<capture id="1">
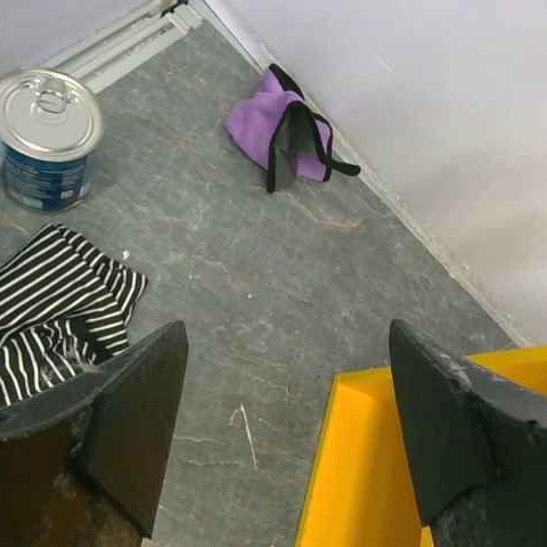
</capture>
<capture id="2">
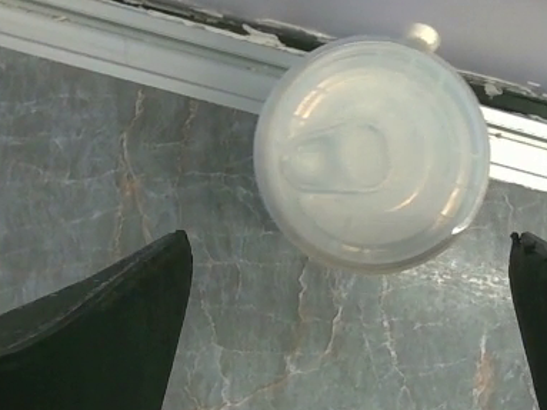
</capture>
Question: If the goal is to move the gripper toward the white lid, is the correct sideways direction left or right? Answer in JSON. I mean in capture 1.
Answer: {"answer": "left"}

